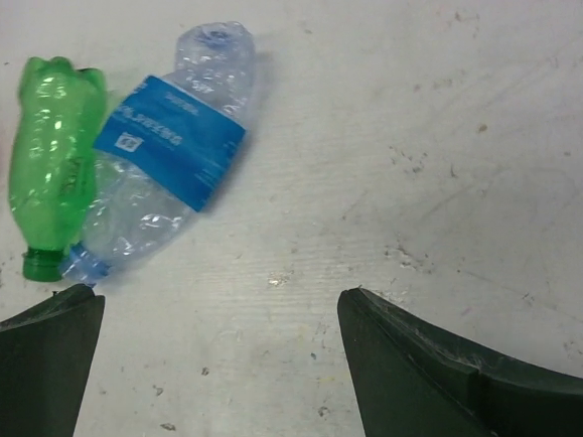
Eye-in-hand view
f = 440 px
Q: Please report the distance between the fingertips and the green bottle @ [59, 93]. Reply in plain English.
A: Straight-line range from the fingertips to the green bottle @ [59, 93]: 0.223 meters.
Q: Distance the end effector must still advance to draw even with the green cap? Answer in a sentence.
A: In the gripper's forward direction, the gap from the tips to the green cap measures 0.112 meters.
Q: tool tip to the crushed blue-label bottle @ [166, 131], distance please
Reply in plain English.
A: Straight-line range from the fingertips to the crushed blue-label bottle @ [166, 131]: 0.168 meters.
